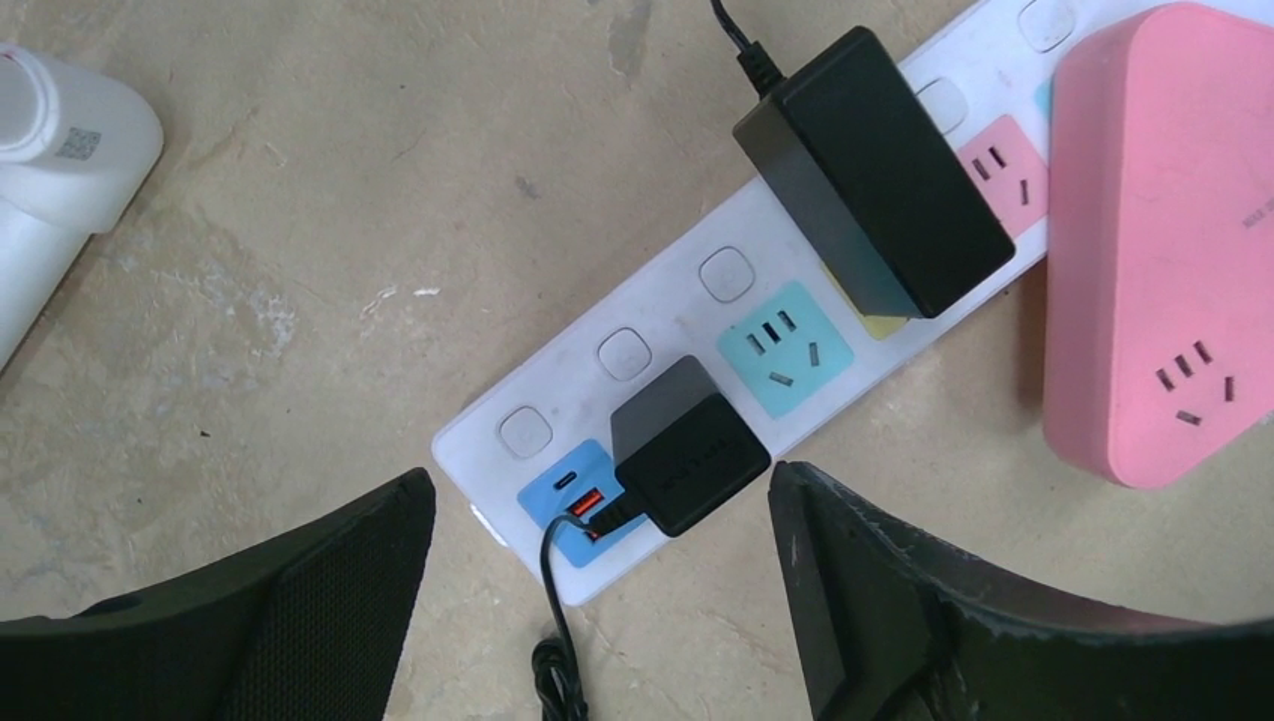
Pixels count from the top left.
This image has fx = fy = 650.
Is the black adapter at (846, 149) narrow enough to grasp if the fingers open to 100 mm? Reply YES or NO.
YES
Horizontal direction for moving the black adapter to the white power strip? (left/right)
left
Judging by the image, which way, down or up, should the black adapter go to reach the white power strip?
down
